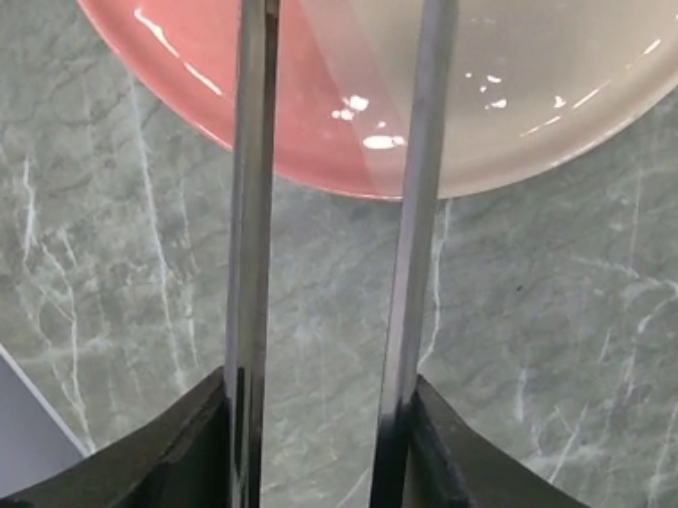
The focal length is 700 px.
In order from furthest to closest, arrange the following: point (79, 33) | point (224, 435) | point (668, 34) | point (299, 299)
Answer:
point (299, 299), point (79, 33), point (668, 34), point (224, 435)

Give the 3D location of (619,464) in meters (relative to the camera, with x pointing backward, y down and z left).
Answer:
(-0.297, 0.092, -0.122)

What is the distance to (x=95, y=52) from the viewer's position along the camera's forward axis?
0.23 metres

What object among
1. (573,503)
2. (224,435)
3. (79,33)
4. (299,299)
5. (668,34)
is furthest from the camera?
(299,299)

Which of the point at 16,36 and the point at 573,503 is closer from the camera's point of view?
the point at 573,503

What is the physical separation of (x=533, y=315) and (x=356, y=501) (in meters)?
0.12

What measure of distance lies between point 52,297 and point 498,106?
0.602 ft

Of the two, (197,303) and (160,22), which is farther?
(197,303)

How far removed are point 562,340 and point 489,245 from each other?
52 millimetres

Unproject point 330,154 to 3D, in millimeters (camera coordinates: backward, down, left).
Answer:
(-228, -32, 3)

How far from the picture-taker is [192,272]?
0.27 metres

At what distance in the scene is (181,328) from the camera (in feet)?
0.92

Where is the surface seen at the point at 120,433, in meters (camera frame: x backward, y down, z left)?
(-0.309, 0.080, 0.097)

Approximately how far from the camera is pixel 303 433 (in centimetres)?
30.1

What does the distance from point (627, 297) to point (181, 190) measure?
168 millimetres

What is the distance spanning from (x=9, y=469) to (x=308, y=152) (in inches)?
8.11

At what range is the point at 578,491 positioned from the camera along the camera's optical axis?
306mm

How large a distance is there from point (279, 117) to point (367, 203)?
45mm

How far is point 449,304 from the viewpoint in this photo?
0.27 metres

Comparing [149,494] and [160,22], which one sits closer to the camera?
[149,494]

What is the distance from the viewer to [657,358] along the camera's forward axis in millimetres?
270

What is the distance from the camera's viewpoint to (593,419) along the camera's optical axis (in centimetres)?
28.6

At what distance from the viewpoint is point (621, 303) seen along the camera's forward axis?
0.26 metres
